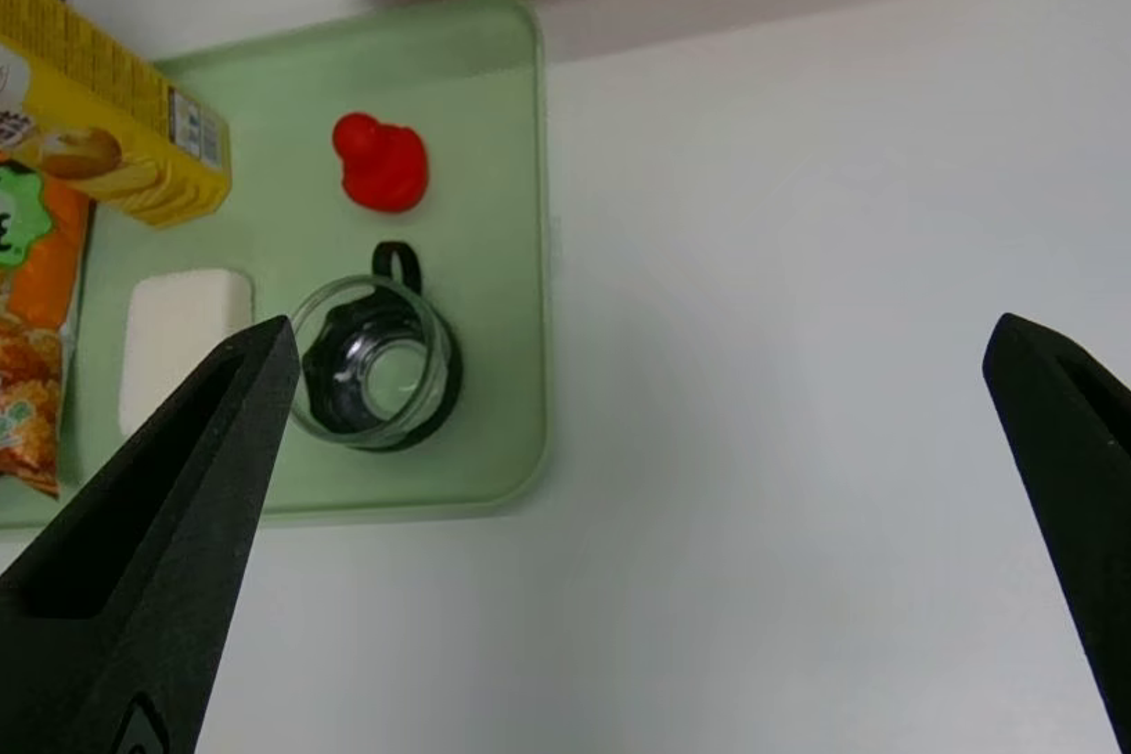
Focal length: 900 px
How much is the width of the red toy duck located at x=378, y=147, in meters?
0.040
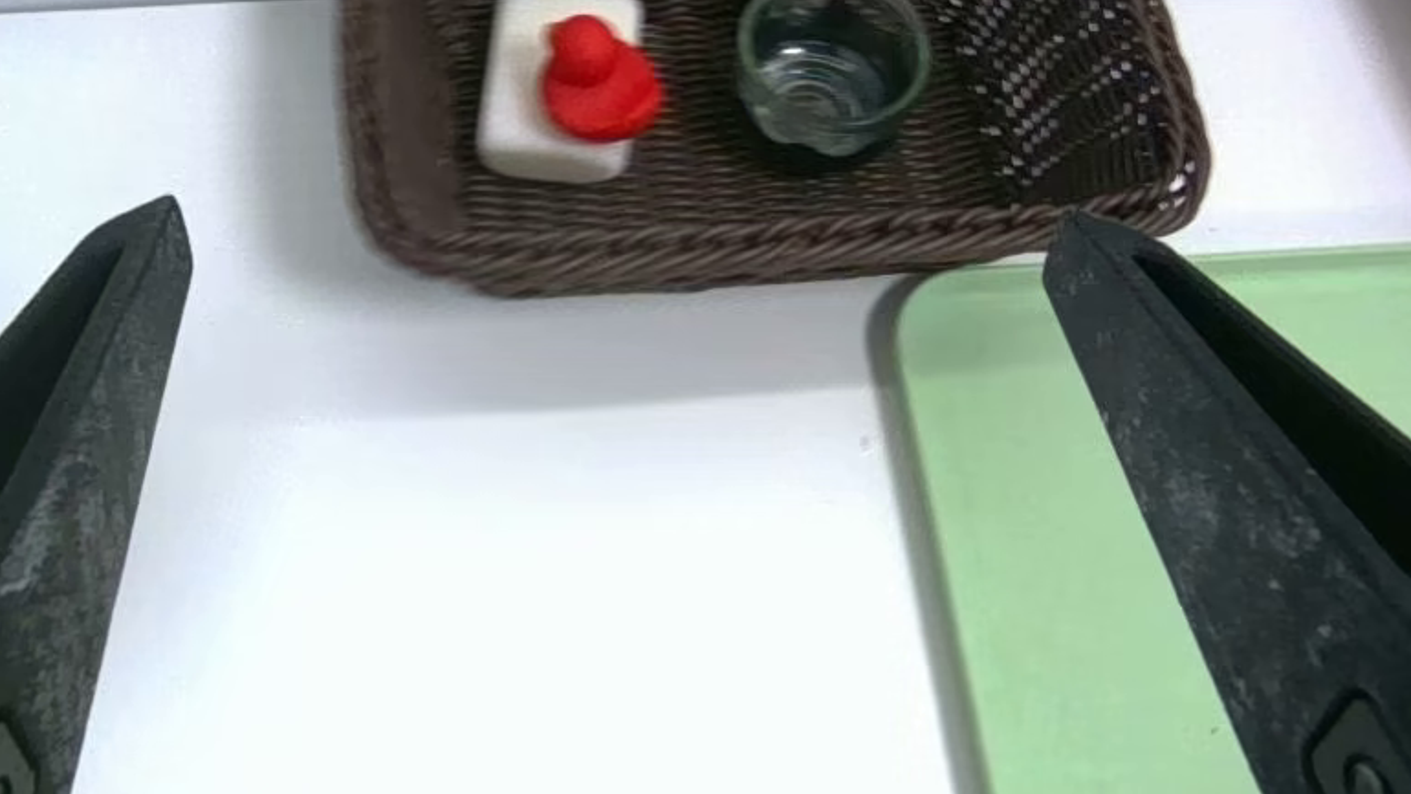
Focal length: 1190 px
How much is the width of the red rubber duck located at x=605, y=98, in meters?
0.044
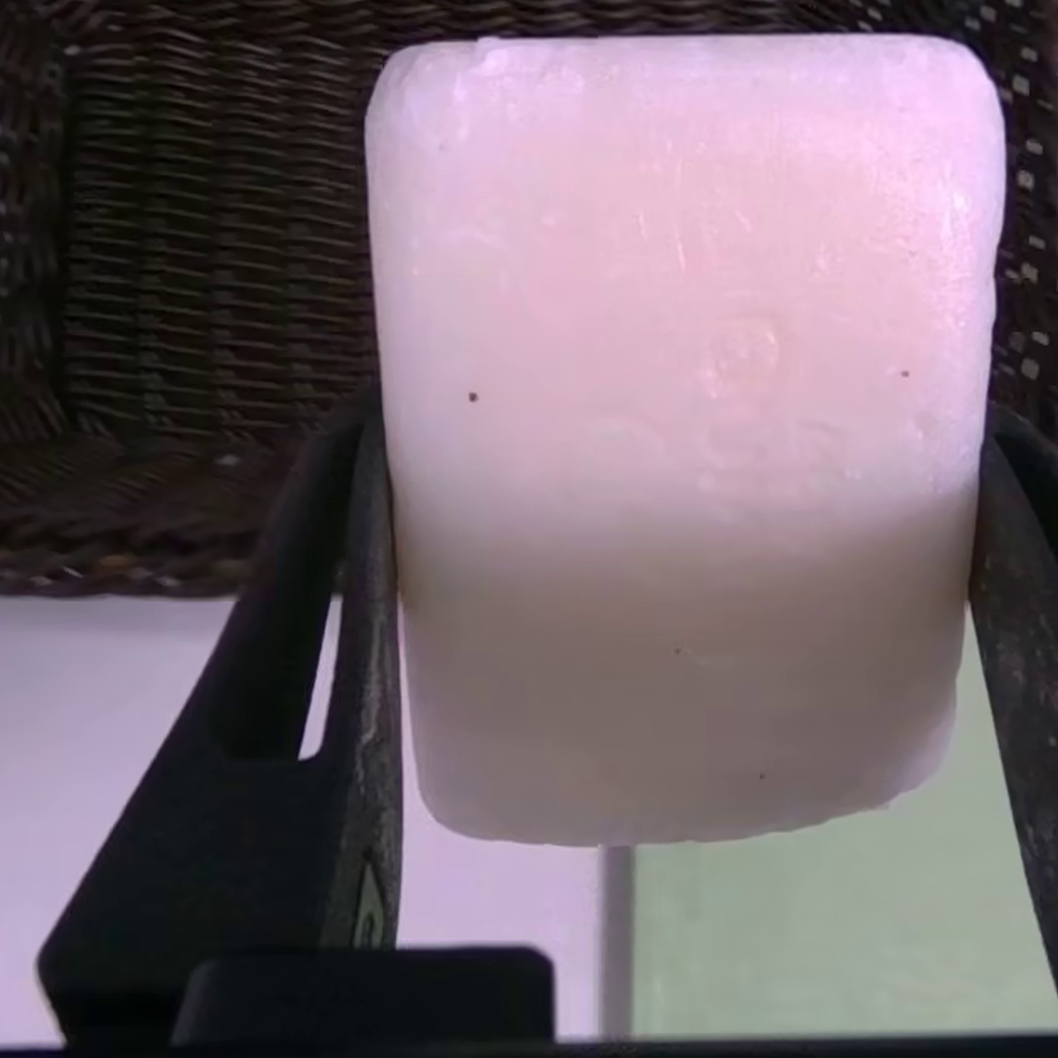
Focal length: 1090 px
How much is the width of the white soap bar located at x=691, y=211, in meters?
0.063
